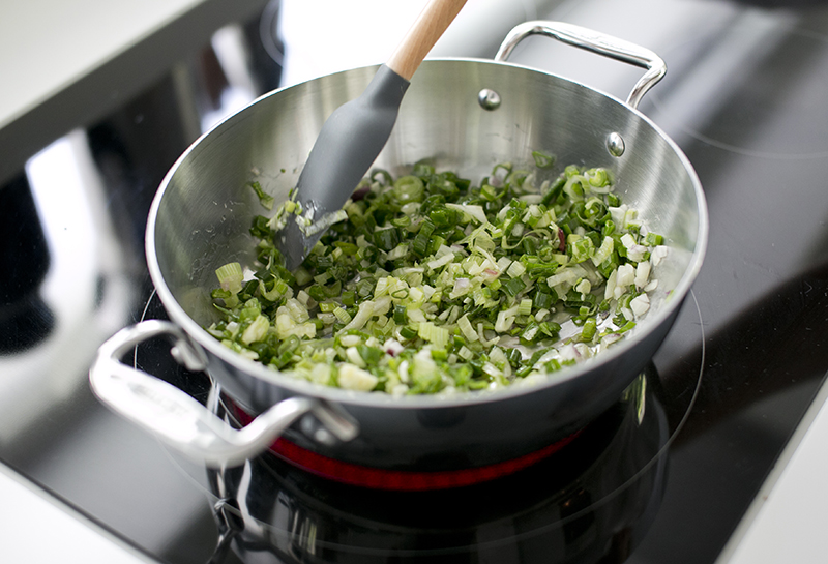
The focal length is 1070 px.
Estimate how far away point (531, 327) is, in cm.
52.4
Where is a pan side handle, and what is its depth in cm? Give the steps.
Location: (188, 411)
Edges: (91, 367), (352, 438)
Apparent size = √((352 − 91)² + (438 − 367)²) = 270 px
True size ≈ 9.9 cm
Distance = focal length × true size ÷ apparent size = 1070 × 9.9 ÷ 270 = 39.2 cm
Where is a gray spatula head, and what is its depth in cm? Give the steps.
Location: (343, 158)
Edges: (287, 266), (392, 71)
Apparent size = √((392 − 287)² + (266 − 71)²) = 221 px
True size ≈ 11.2 cm
Distance = focal length × true size ÷ apparent size = 1070 × 11.2 ÷ 221 = 54.2 cm
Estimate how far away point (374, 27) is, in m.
0.709
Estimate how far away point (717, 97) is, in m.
0.648
